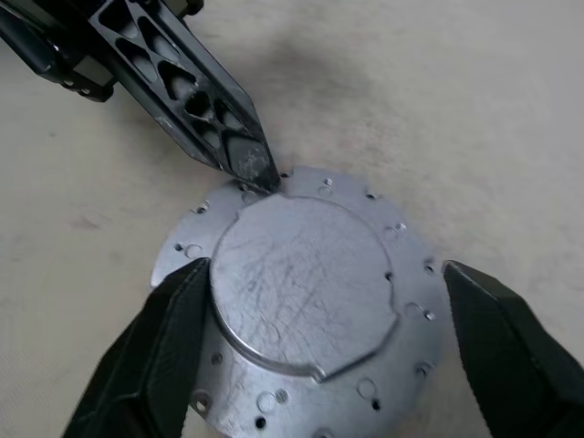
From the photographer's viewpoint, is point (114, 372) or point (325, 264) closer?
point (114, 372)

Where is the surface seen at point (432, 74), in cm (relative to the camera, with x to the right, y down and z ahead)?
(8.4, -8.3, 20.7)

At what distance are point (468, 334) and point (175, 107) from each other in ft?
0.33

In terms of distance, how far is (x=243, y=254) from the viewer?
105 millimetres

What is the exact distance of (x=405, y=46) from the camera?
0.22 meters

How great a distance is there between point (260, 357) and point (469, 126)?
0.537 ft

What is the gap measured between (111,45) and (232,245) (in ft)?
0.22

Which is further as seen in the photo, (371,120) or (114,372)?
(371,120)

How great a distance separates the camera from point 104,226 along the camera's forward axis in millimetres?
135

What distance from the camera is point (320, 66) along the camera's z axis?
7.85 inches

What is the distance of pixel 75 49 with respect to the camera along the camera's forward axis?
0.354 feet

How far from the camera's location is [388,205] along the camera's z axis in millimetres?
121

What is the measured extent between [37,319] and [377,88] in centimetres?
18.3

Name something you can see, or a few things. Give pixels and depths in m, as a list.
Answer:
- round silver metal motor housing [307, 316]: 0.096 m
- flat silver metal lid [307, 283]: 0.100 m

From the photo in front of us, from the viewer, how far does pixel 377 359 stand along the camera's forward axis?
9.2 cm

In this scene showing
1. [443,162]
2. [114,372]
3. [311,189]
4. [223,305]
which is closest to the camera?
[114,372]

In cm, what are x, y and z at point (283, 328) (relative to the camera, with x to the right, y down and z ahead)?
(-0.1, 2.8, 9.4)

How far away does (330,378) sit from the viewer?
0.09 metres
